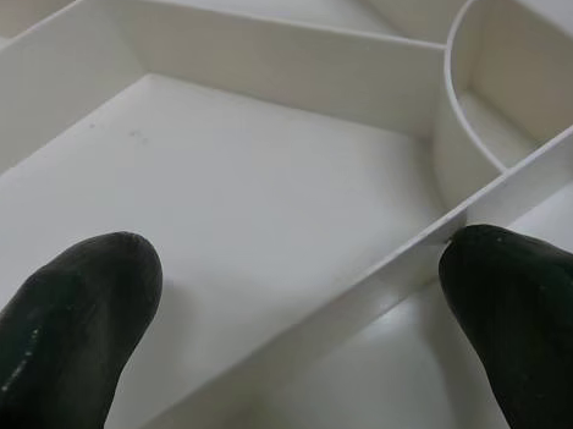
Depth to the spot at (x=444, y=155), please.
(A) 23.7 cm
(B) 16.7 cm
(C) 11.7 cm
(C)
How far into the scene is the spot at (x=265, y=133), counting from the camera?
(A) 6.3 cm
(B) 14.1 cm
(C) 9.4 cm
(B)
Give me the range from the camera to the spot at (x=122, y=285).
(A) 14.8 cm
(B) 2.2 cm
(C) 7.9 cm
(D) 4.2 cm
(C)
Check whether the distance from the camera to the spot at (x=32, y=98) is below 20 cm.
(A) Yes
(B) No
(A)
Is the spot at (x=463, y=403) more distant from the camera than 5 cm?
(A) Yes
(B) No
(A)
